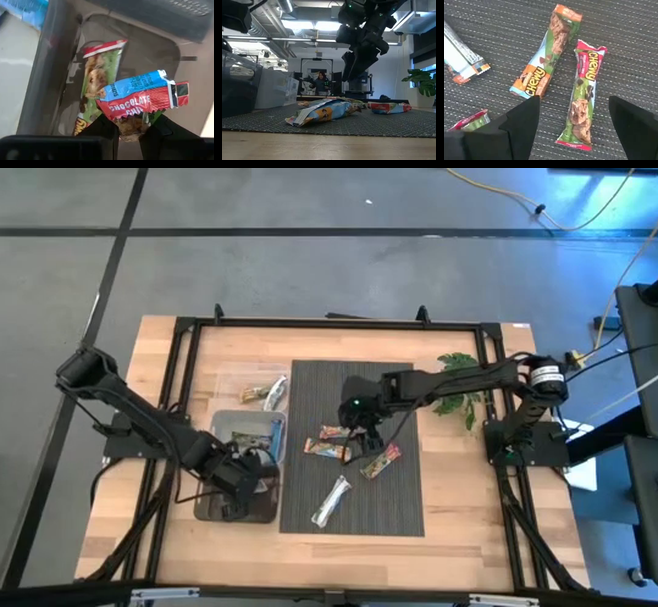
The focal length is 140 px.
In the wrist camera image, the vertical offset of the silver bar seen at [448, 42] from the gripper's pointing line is 0.039 m up.
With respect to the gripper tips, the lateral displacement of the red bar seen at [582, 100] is 0.010 m right.
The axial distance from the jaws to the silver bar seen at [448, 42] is 0.065 m.
